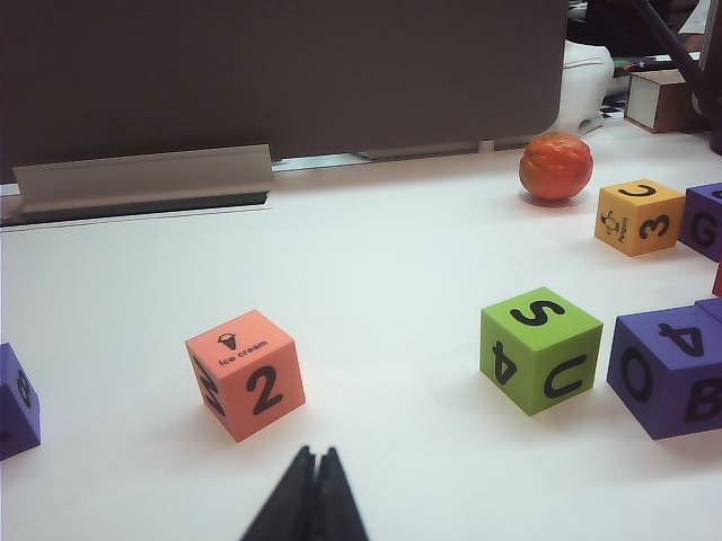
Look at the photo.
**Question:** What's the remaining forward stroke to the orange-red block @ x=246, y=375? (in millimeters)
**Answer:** 158 millimeters

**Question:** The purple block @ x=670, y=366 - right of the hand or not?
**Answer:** yes

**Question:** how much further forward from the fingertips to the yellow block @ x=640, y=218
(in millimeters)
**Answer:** 348 millimeters

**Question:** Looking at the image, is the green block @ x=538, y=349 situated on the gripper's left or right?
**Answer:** right

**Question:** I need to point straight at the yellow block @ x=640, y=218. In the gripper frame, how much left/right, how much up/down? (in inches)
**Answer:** right: 9.4 inches and down: 4.5 inches

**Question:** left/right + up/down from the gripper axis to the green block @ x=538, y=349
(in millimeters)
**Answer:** right: 101 millimeters and down: 107 millimeters

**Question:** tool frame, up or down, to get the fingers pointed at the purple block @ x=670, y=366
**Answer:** down

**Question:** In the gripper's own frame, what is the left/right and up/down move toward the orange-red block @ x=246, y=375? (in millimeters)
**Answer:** left: 65 millimeters and down: 127 millimeters

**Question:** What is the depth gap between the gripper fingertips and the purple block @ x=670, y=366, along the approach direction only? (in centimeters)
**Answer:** 14.0 centimeters

